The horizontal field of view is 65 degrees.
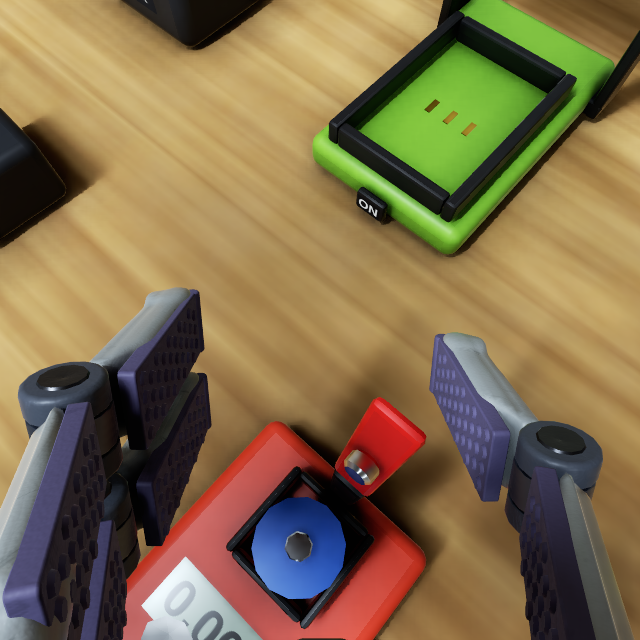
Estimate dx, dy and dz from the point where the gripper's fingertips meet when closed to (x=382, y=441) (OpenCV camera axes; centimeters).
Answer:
(1.7, 1.4, 0.0)

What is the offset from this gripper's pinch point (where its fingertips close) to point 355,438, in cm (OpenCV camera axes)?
(1.0, 1.6, 1.2)

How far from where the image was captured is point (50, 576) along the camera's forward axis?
0.06 metres

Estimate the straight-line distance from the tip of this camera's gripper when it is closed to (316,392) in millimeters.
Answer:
156

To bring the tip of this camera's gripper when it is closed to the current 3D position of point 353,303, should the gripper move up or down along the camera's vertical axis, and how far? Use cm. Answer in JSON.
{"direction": "up", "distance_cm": 2.8}

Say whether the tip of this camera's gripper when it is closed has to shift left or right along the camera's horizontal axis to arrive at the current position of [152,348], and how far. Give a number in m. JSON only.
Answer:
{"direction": "left", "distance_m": 0.034}

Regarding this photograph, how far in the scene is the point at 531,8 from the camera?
1.342 feet

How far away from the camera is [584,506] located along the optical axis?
8.5 cm

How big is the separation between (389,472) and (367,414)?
2.6 cm

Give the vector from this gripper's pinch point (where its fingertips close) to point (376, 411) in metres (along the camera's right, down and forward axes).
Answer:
(0.014, 0.004, -0.010)

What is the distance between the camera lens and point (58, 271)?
314 mm

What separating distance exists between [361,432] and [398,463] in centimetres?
1.3

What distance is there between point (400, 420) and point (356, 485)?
61 mm

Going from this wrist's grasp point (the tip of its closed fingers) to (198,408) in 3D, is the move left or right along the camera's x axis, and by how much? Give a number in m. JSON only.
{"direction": "left", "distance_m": 0.034}

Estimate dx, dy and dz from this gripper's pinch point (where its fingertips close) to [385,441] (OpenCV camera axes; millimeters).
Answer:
(17, 13, -2)

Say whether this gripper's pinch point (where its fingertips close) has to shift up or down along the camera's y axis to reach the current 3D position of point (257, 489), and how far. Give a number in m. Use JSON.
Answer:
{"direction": "down", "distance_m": 0.062}

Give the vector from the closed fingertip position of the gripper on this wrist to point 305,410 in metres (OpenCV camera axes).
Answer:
(-0.008, 0.033, 0.150)

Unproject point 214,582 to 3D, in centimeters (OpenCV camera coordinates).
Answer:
(-4.7, 11.6, 22.2)

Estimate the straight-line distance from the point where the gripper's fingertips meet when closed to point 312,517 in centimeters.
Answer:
7.0

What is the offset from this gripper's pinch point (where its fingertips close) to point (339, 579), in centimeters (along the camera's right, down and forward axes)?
(0.8, 9.0, 7.7)
